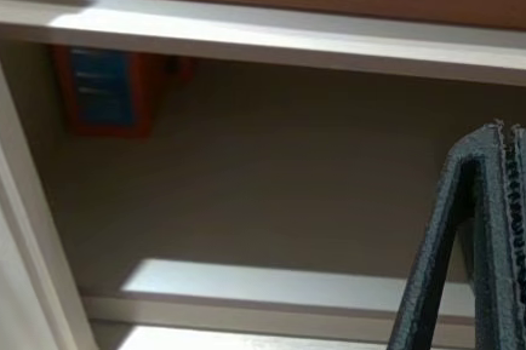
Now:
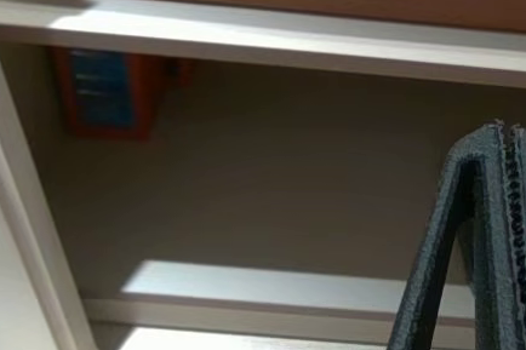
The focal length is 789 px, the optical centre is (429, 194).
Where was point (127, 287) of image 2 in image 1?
[128, 286]
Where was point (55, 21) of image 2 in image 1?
[54, 19]
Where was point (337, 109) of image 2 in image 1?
[337, 107]
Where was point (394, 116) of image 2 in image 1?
[394, 115]
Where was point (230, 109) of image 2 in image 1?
[231, 108]
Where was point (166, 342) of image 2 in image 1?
[167, 340]
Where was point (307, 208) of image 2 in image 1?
[307, 207]
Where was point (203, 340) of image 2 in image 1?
[203, 339]
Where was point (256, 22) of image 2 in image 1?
[256, 21]
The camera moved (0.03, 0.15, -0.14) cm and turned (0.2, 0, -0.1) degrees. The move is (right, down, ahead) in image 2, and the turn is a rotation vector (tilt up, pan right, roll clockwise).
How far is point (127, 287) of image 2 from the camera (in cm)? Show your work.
Same point in image 1: (128, 286)
Lens distortion: small
Corrected for the turn = (128, 286) rotated by (-0.2, 0, 0.1) degrees = (128, 288)
Shift in x = 128 - 127 = 1 px, too small to triangulate
Depth ≈ 91.1 cm
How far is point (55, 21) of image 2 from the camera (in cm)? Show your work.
Same point in image 1: (54, 19)
Lens distortion: small
Corrected for the turn = (54, 19) rotated by (-0.2, 0, 0.1) degrees = (55, 21)
Shift in x = 55 - 55 = 0 px, too small to triangulate
Depth ≈ 65.2 cm
